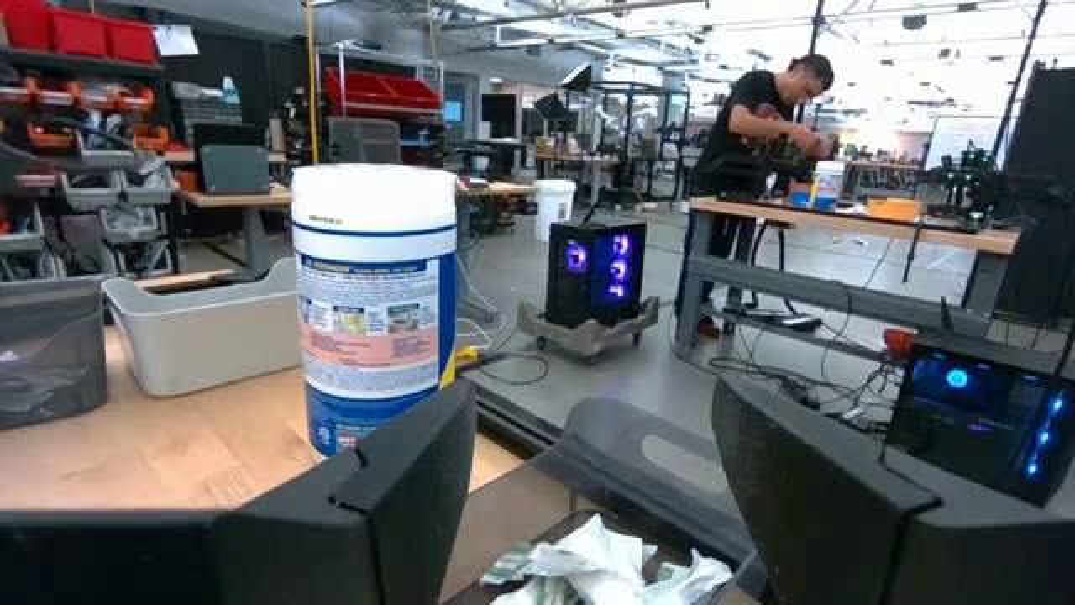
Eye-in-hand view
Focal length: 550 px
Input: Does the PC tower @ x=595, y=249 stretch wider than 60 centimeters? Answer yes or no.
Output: No
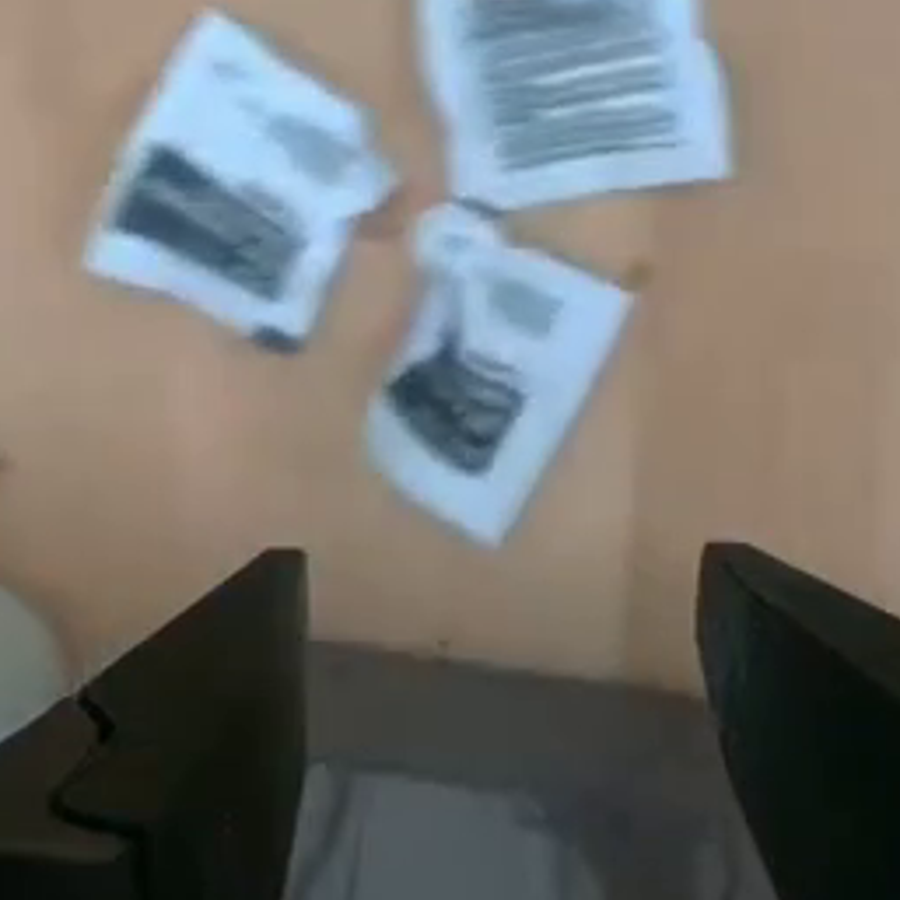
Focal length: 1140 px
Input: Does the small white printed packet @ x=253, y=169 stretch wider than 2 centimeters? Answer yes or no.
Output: Yes
